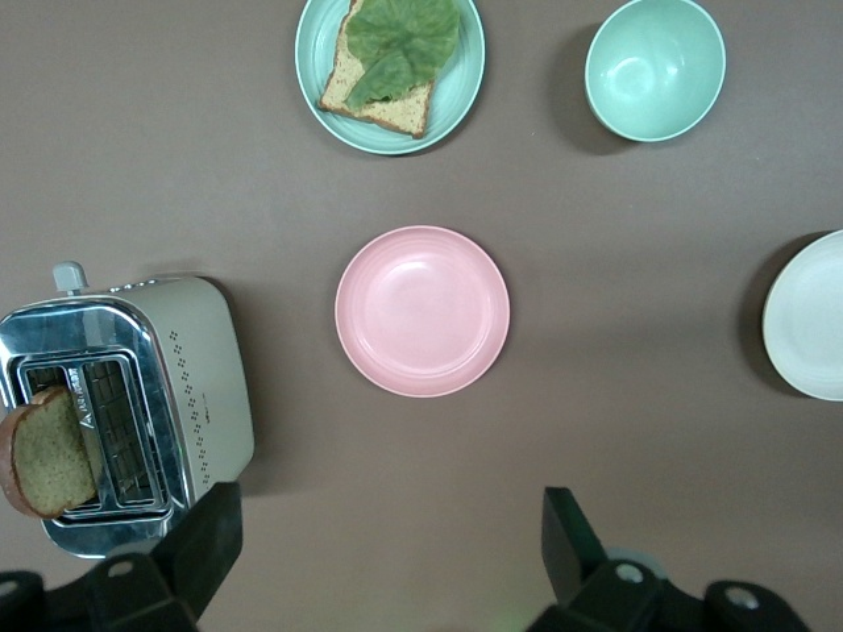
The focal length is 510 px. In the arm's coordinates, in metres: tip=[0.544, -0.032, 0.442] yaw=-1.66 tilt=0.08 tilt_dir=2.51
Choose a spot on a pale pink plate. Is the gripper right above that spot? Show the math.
Pale pink plate: pixel (422, 312)
Going straight down, the gripper lands at: (432, 315)
Error right in the picture ≈ -0.012 m
Error up in the picture ≈ 0.005 m
Picture right, in the arm's axes = (cos(yaw), sin(yaw)) = (cos(-1.66), sin(-1.66)) = (-0.089, -0.996)
Picture up, in the arm's axes = (-sin(yaw), cos(yaw)) = (0.996, -0.089)
Move = error right · picture right + error up · picture up = -0.012 · (-0.089, -0.996) + 0.005 · (0.996, -0.089) = (0.006, 0.012) m
New position = tip + move = (0.544, -0.032) + (0.006, 0.012) = (0.550, -0.020) m
Length of the move = √(0.006² + 0.012²) = 0.013 m
Lined up (within 0.02 m)? 0.013 < 0.02, so yes
